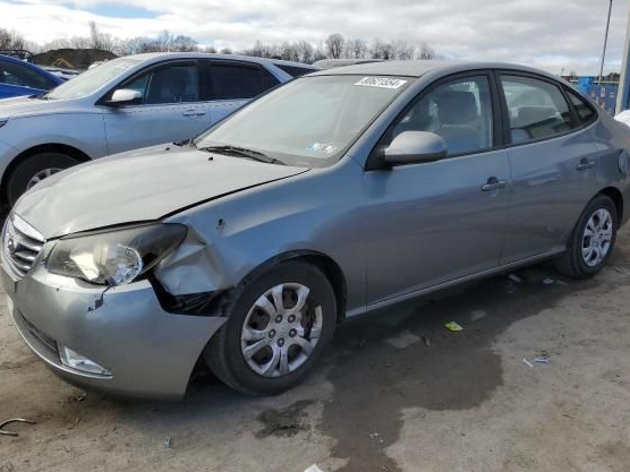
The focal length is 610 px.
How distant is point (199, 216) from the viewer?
108 inches

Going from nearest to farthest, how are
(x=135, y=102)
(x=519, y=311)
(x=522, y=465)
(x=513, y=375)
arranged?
(x=522, y=465)
(x=513, y=375)
(x=519, y=311)
(x=135, y=102)

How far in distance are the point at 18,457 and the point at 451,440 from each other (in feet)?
6.21

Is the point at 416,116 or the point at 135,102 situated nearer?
the point at 416,116

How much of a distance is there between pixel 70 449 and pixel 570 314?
3291mm

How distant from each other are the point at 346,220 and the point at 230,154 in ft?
2.93

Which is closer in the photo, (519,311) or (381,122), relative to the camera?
(381,122)

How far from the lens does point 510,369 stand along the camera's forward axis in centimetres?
345

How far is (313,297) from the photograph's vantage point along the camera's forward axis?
3.10m

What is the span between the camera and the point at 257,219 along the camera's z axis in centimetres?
286

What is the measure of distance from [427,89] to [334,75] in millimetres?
773

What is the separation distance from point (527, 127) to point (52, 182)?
10.1 ft

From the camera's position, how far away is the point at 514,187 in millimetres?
3995

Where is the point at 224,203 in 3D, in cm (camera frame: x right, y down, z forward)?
(-41, -15, 283)

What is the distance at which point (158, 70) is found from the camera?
21.8 ft

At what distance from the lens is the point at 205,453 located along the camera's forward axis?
2.70 meters

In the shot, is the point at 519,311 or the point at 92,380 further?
the point at 519,311

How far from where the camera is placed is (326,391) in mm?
3205

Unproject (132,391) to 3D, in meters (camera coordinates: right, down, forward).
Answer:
(-0.80, 0.68, 2.71)

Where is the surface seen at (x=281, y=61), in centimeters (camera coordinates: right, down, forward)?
(-43, -227, 798)

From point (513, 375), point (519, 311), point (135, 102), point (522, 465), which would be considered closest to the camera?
point (522, 465)

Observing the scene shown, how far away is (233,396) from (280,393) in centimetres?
24

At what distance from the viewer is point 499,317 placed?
4199 millimetres
